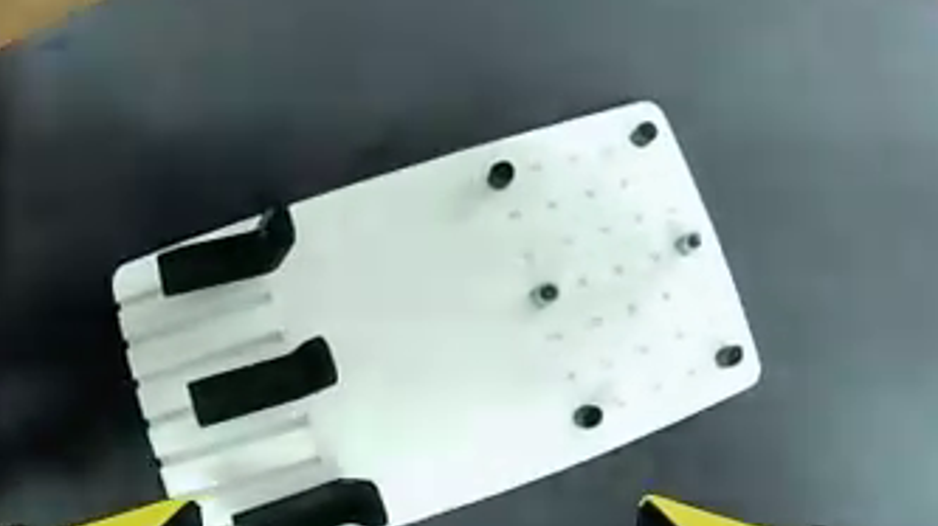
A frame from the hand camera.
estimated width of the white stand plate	0.159 meters
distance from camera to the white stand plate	0.268 meters
